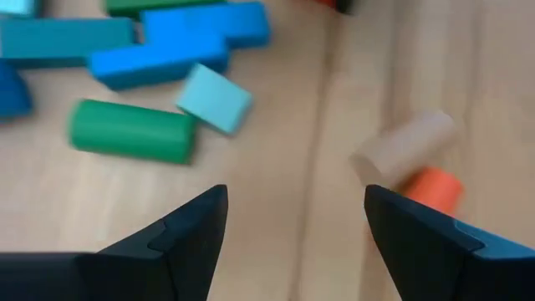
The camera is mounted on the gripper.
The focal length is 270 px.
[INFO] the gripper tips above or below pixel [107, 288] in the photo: Above
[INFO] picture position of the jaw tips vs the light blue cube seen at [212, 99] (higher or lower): Lower
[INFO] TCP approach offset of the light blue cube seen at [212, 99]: 6.5 centimetres
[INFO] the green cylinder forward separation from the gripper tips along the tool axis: 4.1 centimetres
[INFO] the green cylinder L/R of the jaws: Left
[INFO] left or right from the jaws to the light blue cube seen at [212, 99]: Left
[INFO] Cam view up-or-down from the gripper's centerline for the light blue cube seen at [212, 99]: Up
